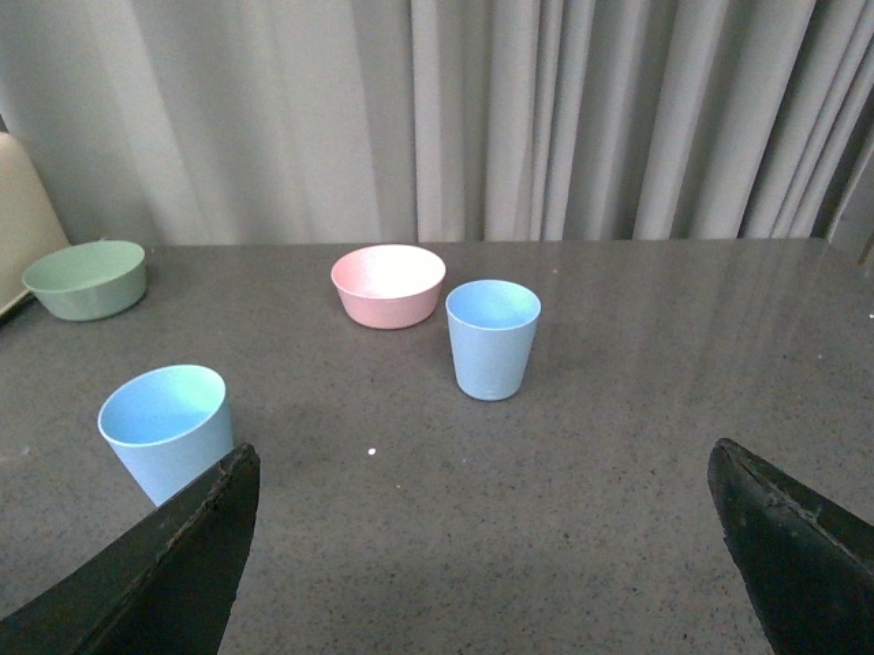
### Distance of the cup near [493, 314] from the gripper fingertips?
Around 38.8 centimeters.

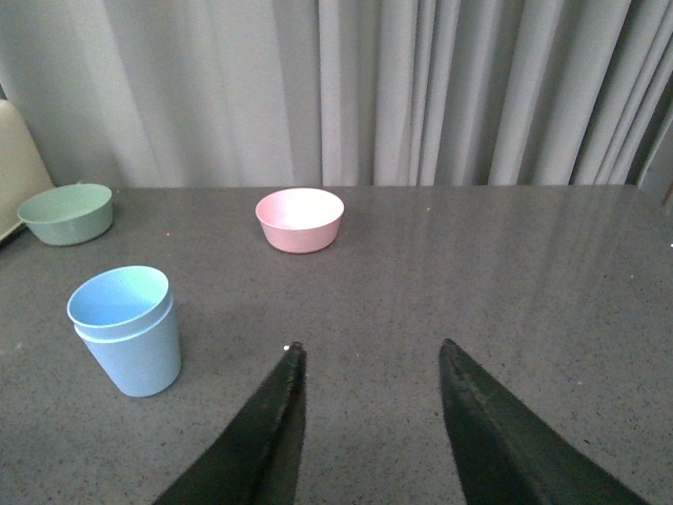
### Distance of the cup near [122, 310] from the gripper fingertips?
Around 34.7 centimeters.

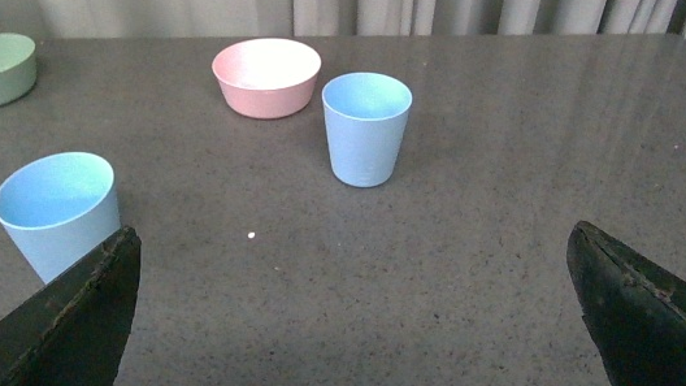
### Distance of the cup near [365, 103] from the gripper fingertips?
Around 38.9 centimeters.

